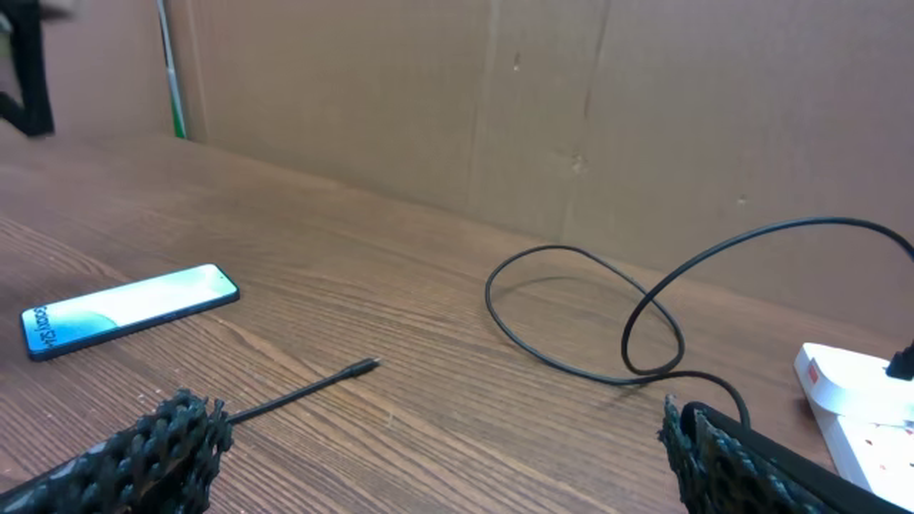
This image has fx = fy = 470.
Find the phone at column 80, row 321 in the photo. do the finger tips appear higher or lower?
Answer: lower
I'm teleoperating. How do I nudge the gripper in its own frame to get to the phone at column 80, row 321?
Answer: left: 31.1 cm, down: 13.8 cm and forward: 25.0 cm
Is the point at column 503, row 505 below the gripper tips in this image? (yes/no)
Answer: yes
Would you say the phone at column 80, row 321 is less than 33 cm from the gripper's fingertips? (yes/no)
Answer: no
